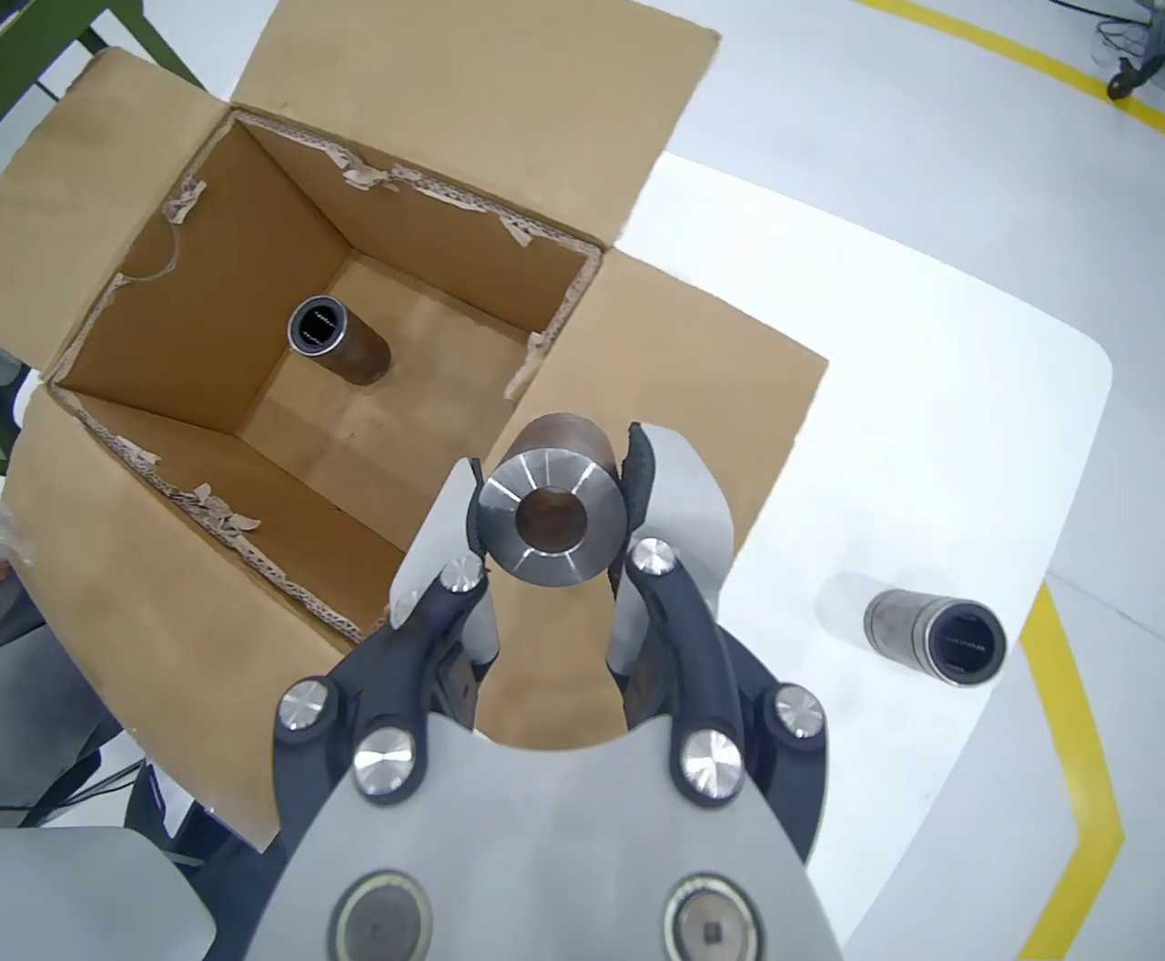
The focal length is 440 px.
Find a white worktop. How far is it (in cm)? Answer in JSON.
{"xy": [898, 486], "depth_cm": 32.1}
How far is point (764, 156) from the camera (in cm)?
113.6
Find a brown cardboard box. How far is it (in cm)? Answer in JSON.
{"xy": [419, 419], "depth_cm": 38.0}
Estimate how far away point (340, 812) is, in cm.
5.3
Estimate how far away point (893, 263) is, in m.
0.351
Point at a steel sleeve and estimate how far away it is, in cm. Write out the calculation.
Location: (551, 530)
Edge pixels: (478, 518), (618, 486)
Size in pixels = √((618 - 478)² + (518 - 486)²) = 144 px
True size ≈ 3.4 cm
Distance from the camera = focal length × true size / size in pixels = 440 × 3.4 / 144 = 10.4 cm
